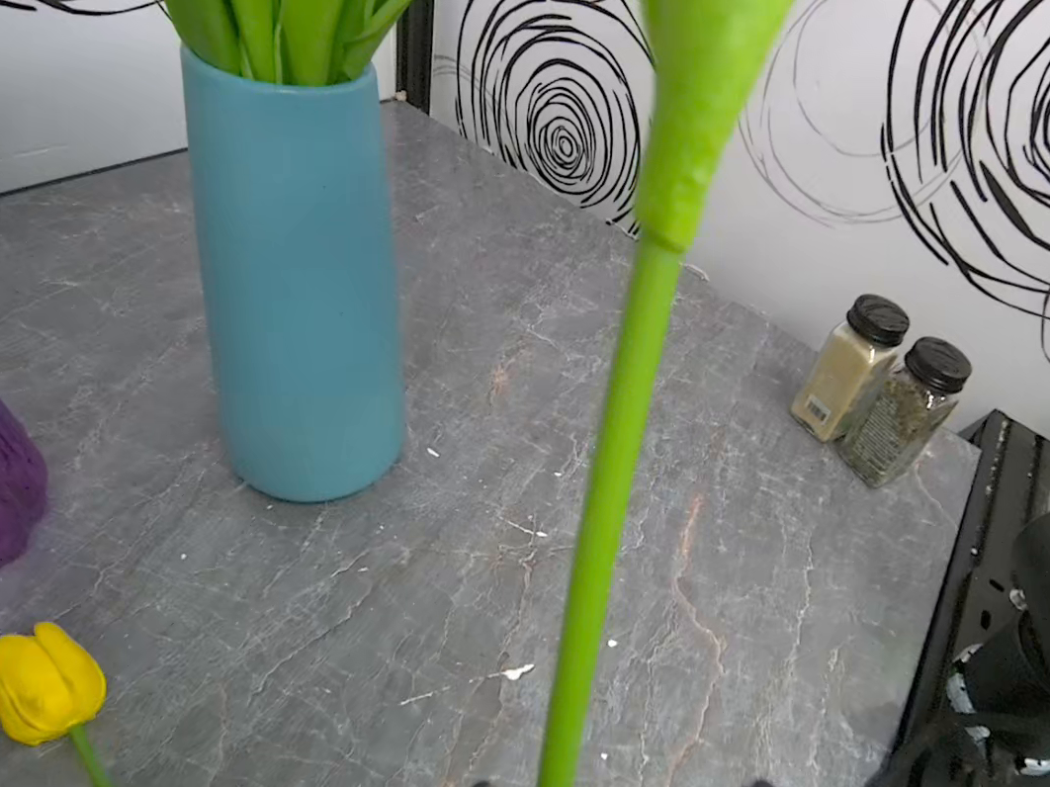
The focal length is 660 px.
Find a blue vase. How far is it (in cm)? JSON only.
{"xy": [300, 288], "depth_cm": 29.7}
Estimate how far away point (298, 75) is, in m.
0.25
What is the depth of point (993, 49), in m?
0.50
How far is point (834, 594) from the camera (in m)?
0.44
